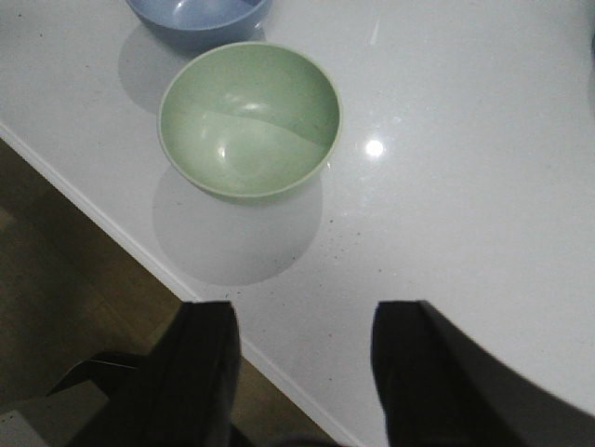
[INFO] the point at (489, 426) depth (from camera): 3 inches.
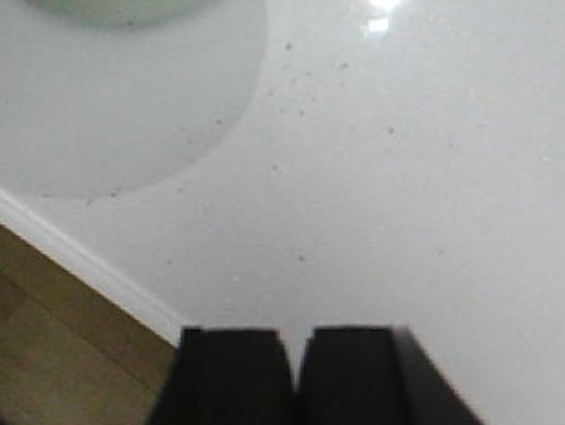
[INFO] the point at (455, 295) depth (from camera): 13 inches.
